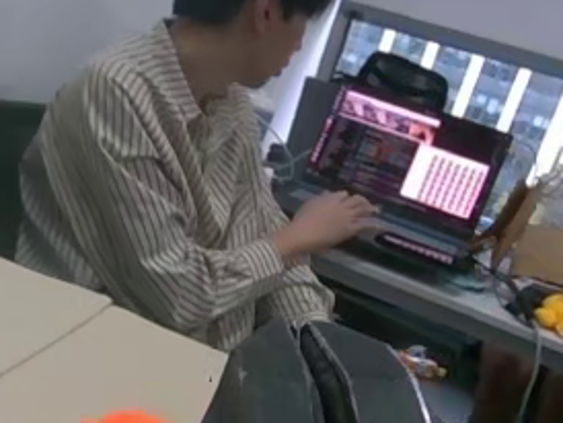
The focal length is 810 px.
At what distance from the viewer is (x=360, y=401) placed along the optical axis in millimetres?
73

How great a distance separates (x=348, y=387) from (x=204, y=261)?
39.39 inches

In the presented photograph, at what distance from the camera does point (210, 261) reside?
1.08 metres

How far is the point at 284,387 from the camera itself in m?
0.07

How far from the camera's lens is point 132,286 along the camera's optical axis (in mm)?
1064

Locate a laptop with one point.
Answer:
[407,181]

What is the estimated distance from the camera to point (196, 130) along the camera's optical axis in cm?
110.3

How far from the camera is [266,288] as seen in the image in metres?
1.14

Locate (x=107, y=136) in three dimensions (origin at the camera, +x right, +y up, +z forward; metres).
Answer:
(-0.215, 0.091, 0.996)

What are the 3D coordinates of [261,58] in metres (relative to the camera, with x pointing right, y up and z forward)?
(-0.029, 0.200, 1.098)

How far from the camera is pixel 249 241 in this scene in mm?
1240

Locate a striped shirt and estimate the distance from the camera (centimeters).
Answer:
[173, 191], 104.8 centimeters

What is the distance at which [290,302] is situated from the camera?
1.31 m
